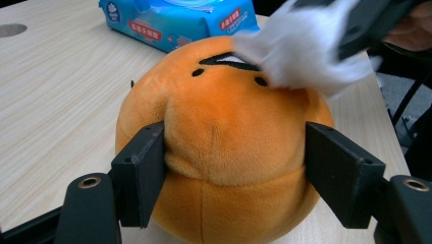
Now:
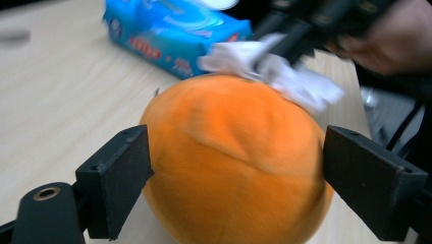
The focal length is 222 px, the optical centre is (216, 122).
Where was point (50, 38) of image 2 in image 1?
[47, 27]
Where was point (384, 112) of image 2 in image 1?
[390, 93]
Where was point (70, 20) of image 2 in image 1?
[66, 10]
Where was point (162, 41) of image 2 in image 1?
[162, 20]
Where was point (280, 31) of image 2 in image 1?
out of view
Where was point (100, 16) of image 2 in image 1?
[96, 4]
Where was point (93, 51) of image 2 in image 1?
[92, 38]
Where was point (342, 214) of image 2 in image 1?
hidden
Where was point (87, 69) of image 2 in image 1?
[87, 55]
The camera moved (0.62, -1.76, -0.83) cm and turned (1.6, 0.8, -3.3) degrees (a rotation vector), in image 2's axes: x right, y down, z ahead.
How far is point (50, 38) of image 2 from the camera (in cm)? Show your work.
In image 1: (47, 27)
Lens distortion: small
Without the rotation = (47, 27) rotated by (-1.6, -0.8, 3.3) degrees = (50, 24)
Parallax in y = 24 − 38 = -14 px
Pixels from centre = 24 − 122 = -98 px
Depth = (focal length × move down − pixels from centre × move ahead) ÷ parallax = (222 × (-1.76) − (-98) × (-0.83)) ÷ (-14) = (-390.72 − 81.34) ÷ (-14) = -472.06 ÷ (-14) = 33.7 cm
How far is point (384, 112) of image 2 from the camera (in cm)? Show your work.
In image 1: (390, 93)
Lens distortion: small
Without the rotation = (390, 93) rotated by (-1.6, -0.8, 3.3) degrees = (386, 109)
Parallax in y = 109 − 112 = -3 px, too small to triangulate
Estimated depth ≈ 139.3 cm
